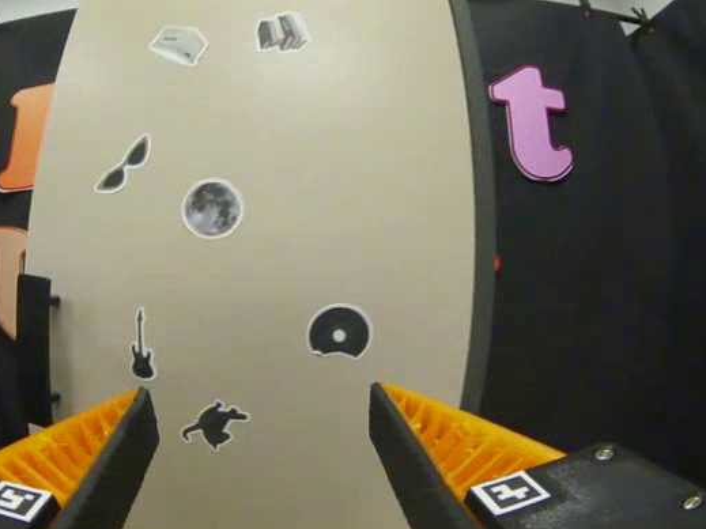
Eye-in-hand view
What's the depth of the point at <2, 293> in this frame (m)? 0.586 m
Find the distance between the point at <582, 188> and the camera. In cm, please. 88.5 cm
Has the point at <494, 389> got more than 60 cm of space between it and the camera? yes
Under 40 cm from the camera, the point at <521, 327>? no
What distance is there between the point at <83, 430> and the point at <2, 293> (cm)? 71.9 cm
